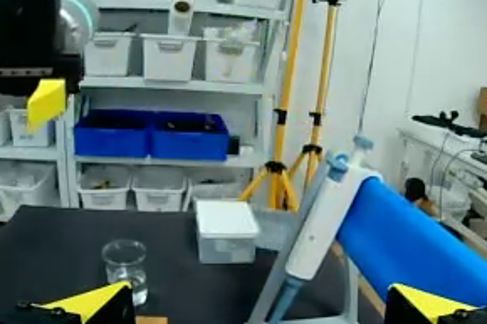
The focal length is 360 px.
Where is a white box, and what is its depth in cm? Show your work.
Location: (227, 225)
Edges: (198, 231), (257, 231)
Span in the image = 257 − 198 = 59 px
Real span ≈ 10.2 cm
Depth = focal length × real span ÷ span in the image = 360 × 10.2 ÷ 59 = 62.2 cm
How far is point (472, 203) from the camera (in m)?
2.586
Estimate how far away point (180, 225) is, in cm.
73.3
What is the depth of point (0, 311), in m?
0.383
